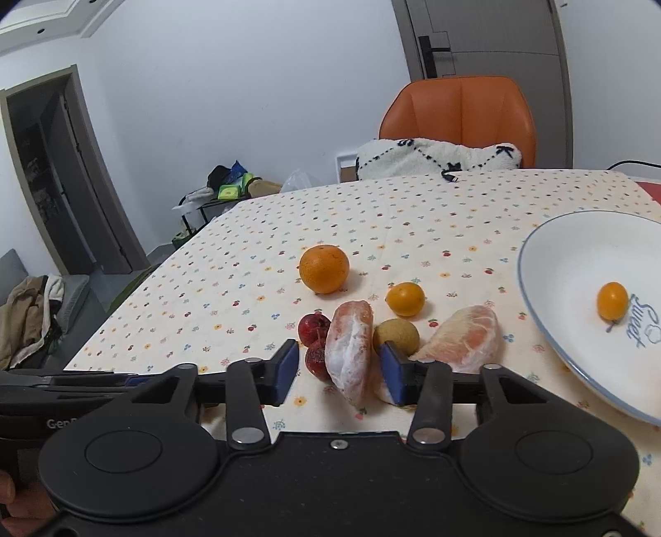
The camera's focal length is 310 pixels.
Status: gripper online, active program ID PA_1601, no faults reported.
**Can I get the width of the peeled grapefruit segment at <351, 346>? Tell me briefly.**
1.0 in wide.

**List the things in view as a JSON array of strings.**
["black gripper", "patterned tablecloth", "table", "orange round fruit", "small yellow-orange fruits", "dark red round fruits", "peeled citrus segments", "brownish-green round fruit", "white plate with blue rim", "orange chair", "black and white cloth", "grey doors", "sofa"]

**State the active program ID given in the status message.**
PA_1601

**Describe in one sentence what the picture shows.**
A black gripper reaches over a table with a patterned cloth, where several pieces of fruit lie near a white plate holding a small orange fruit, with an orange chair and a door behind.

